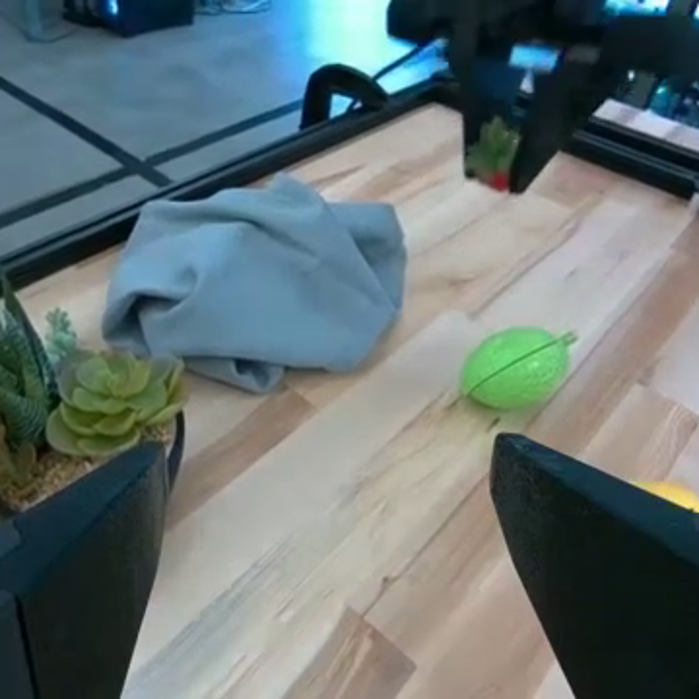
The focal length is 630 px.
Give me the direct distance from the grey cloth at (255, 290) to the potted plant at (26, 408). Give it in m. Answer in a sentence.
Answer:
In the real scene, the grey cloth at (255, 290) and the potted plant at (26, 408) are separated by 0.173 meters, point to point.
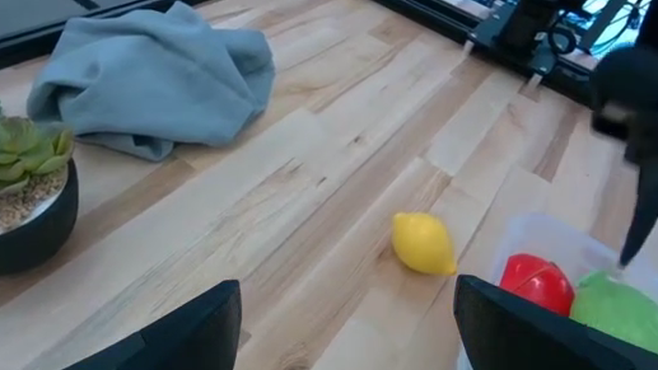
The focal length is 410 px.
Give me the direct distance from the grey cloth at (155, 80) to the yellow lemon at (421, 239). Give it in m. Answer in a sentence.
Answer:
In the real scene, the grey cloth at (155, 80) and the yellow lemon at (421, 239) are separated by 0.255 meters, point to point.
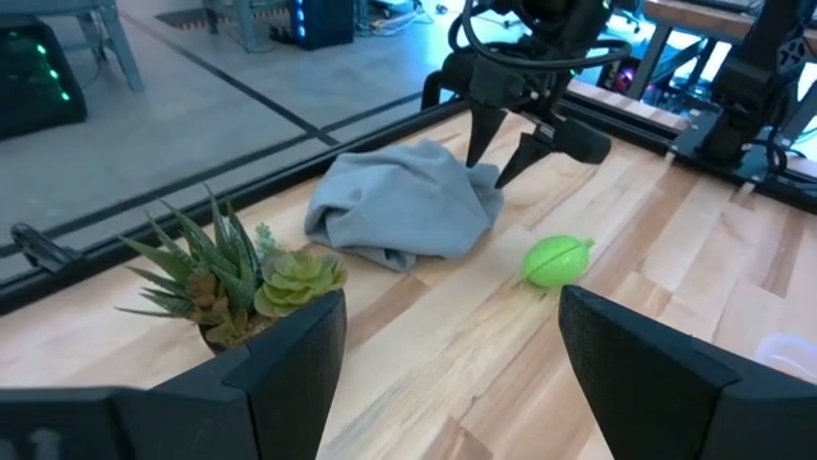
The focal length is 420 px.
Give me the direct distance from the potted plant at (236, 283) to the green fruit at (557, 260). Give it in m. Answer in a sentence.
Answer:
In the real scene, the potted plant at (236, 283) and the green fruit at (557, 260) are separated by 0.280 meters, point to point.
